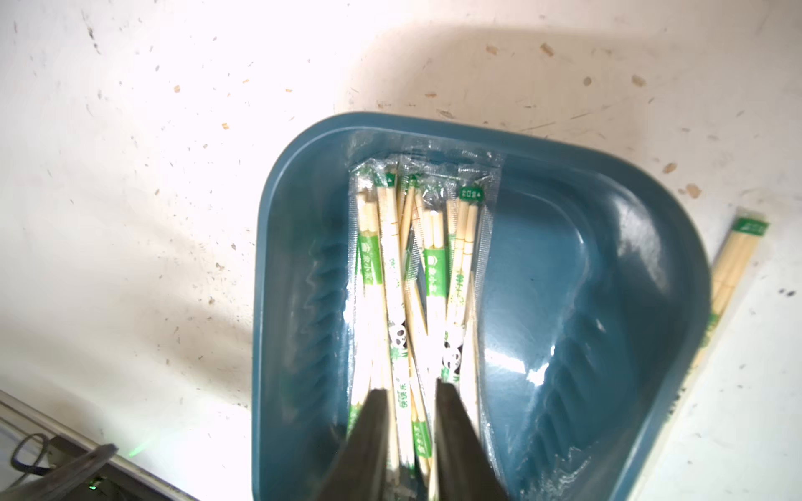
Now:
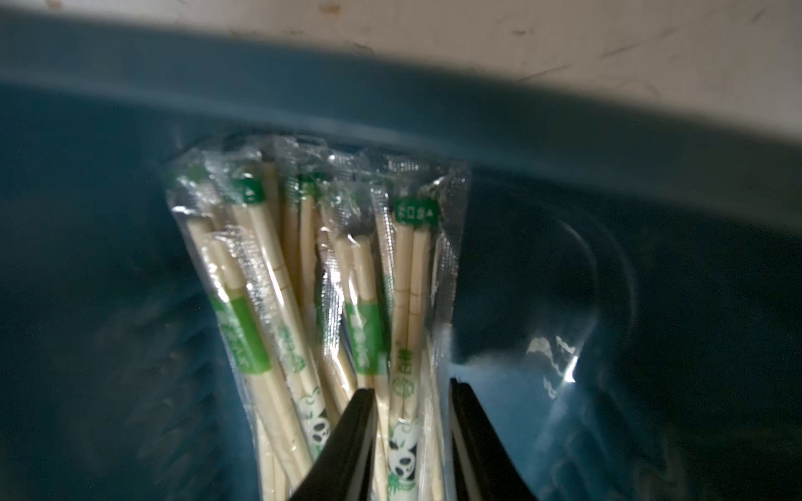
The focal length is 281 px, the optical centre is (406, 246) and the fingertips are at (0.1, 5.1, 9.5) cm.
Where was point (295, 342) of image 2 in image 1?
[396, 269]
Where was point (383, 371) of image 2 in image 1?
[443, 293]
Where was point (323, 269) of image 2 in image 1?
[414, 227]
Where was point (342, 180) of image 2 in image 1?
[431, 179]
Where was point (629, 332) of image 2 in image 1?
[596, 274]
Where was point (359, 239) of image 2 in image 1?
[437, 210]
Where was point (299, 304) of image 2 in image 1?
[400, 248]
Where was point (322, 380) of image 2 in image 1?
[405, 300]
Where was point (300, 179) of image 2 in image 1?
[409, 177]
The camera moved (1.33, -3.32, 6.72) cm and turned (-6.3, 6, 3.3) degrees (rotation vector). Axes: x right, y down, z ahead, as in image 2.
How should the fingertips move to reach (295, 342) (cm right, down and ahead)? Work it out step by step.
Match in image 1: (396, 269)
Lens distortion: small
Without the rotation = (396, 269) rotated by (6.3, -6, -3.3) degrees = (367, 239)
Parallax in y = 239 − 342 = -103 px
Pixels from centre = 239 − 246 = -7 px
Depth = (focal length × move down − pixels from centre × move ahead) ÷ parallax = (281 × (-3.32) − (-7) × 6.72) ÷ (-103) = (-932.92 − (-47.04)) ÷ (-103) = -885.88 ÷ (-103) = 8.6 cm
Right of the camera = (x − centre x) × depth ÷ focal length = (295 − 406) × 8.6 ÷ 281 = -3.4 cm
Down from the camera = (y − centre y) × depth ÷ focal length = (342 − 246) × 8.6 ÷ 281 = 2.9 cm
Offset = (right, down, depth) − fingertips = (-3.4, 2.9, 8.6) − (0.1, 5.1, 9.5) = (-3.5, -2.2, -0.9) cm
Between the fingers? no
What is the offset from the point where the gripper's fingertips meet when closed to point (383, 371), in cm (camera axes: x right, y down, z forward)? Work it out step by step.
Match in image 1: (443, 293)
Lens distortion: small
Without the rotation = (443, 293) rotated by (6.3, -6, -3.3) degrees = (415, 260)
Parallax in y = 260 − 371 = -111 px
Pixels from centre = 260 − 246 = 14 px
Depth = (focal length × move down − pixels from centre × move ahead) ÷ parallax = (281 × (-3.32) − 14 × 6.72) ÷ (-111) = (-932.92 − 94.08) ÷ (-111) = -1027 ÷ (-111) = 9.3 cm
Right of the camera ≈ -0.7 cm
Down from the camera ≈ 3.9 cm
Offset = (right, down, depth) − fingertips = (-0.7, 3.9, 9.3) − (0.1, 5.1, 9.5) = (-0.8, -1.2, -0.2) cm
Between the fingers? maybe
